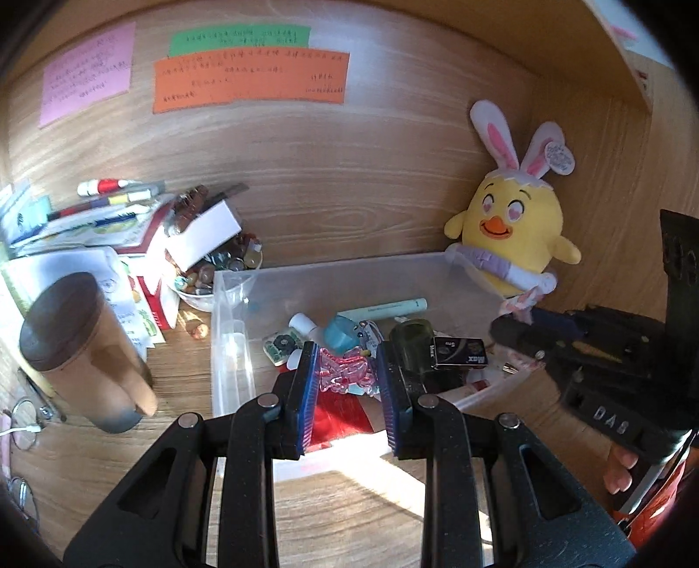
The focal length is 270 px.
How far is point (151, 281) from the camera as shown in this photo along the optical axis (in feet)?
0.64

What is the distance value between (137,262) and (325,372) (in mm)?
186

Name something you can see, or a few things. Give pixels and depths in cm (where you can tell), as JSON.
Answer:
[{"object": "yellow chick plush", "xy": [511, 236], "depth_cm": 28.6}, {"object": "worktop", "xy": [183, 372], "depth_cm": 20.9}, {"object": "pink translucent charm", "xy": [344, 372], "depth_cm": 12.4}, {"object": "clear plastic bin", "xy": [227, 349]}]

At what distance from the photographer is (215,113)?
21.2 centimetres

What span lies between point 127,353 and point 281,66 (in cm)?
29.8

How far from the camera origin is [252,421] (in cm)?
6.6

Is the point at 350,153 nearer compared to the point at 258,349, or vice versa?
the point at 258,349

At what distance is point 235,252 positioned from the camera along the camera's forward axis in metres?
0.26

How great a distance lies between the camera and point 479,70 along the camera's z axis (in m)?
0.25

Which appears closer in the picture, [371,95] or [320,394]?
[320,394]

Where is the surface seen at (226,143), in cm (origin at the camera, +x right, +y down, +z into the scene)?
(-13.0, -14.8, 23.7)

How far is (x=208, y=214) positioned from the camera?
0.21 meters

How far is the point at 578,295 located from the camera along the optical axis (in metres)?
0.29

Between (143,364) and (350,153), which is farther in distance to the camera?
(350,153)

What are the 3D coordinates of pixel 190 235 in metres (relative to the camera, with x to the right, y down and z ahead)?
(-0.144, -0.043, 0.212)

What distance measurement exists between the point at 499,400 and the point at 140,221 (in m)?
0.36

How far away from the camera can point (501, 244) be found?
0.29m

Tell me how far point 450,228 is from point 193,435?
41.4 cm
